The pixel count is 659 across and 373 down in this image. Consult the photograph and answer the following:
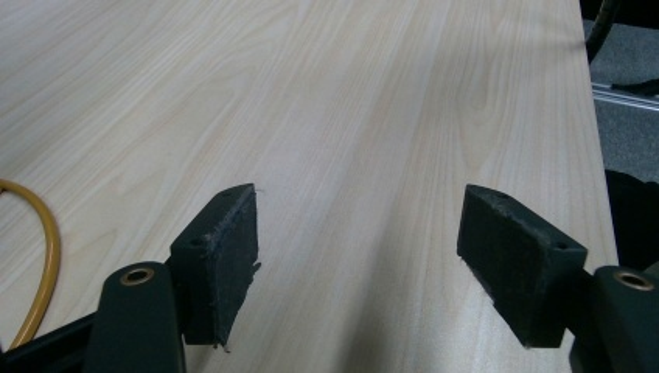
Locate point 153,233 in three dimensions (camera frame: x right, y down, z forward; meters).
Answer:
(-0.089, 0.024, 0.170)

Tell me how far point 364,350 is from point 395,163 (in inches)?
3.93

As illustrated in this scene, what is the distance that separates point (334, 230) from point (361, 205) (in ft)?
0.07

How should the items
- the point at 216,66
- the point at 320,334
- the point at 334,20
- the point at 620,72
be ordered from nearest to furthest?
1. the point at 320,334
2. the point at 216,66
3. the point at 334,20
4. the point at 620,72

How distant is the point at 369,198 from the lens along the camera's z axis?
0.588ft

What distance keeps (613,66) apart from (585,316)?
5.897ft

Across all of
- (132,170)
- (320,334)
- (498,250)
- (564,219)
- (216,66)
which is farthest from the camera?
(216,66)

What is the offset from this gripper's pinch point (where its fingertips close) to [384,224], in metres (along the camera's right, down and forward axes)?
(0.018, 0.012, 0.057)

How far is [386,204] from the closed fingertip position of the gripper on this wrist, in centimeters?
6.7

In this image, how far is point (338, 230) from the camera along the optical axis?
168 mm

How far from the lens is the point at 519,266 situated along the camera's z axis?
76 millimetres

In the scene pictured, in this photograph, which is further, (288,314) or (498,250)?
(288,314)

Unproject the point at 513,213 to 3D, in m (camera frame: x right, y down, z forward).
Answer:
(0.044, 0.006, 0.081)

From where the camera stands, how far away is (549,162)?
7.49 inches

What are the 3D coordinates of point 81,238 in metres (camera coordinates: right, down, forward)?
(-0.126, 0.026, 0.169)

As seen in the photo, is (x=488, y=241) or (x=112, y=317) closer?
(x=112, y=317)

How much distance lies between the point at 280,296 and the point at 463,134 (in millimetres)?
142

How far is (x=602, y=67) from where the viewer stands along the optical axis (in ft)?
4.49

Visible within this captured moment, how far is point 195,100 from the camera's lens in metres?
0.23

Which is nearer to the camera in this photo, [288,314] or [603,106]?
[288,314]

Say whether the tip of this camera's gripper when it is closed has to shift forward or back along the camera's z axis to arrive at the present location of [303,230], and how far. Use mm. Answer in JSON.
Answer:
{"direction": "forward", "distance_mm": 55}

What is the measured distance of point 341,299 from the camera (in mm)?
149

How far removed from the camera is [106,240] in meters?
0.17

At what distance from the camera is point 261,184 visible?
186 millimetres

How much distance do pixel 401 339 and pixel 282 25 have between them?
25.2 centimetres

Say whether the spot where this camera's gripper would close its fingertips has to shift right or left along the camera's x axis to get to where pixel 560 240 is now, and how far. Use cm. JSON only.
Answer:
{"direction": "right", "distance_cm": 3.9}

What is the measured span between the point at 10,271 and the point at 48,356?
5.72 inches
